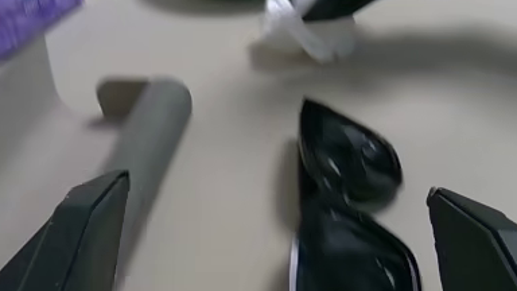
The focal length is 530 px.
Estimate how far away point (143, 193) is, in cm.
24.8
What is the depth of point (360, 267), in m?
0.21
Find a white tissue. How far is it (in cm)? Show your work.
Position in the image: (327, 41)
Opposite edges: (263, 15), (354, 27)
Span in the image = sqrt((354 - 263)^2 + (27 - 15)^2) = 92 px
Physical span: about 6.2 cm
Depth = focal length * physical span / span in the image = 530 * 6.2 / 92 = 35.7 cm
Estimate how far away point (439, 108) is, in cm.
31.1
